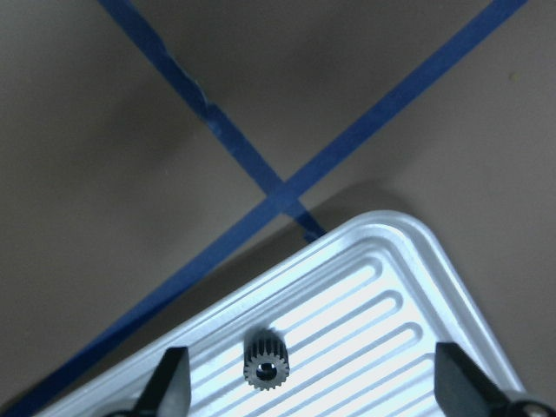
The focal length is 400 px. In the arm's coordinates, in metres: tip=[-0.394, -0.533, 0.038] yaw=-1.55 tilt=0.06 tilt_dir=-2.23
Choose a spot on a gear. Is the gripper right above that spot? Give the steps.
Gear: pixel (267, 367)
Going straight down, the gripper lands at: (300, 316)
Error right in the image ≈ -0.016 m
Error up in the image ≈ -0.021 m
Image right, in the arm's axes = (cos(yaw), sin(yaw)) = (cos(-1.55), sin(-1.55)) = (0.021, -1.000)
Image up, in the arm's axes = (-sin(yaw), cos(yaw)) = (1.000, 0.021)
Move = error right · image right + error up · image up = -0.016 · (0.021, -1.000) + (-0.021) · (1.000, 0.021) = (-0.021, 0.016) m
New position = tip + move = (-0.394, -0.533) + (-0.021, 0.016) = (-0.415, -0.517) m
Distance to move = √((-0.021)² + 0.016²) = 0.026 m
Lined up (within 0.02 m)? 0.026 ≥ 0.02, so no
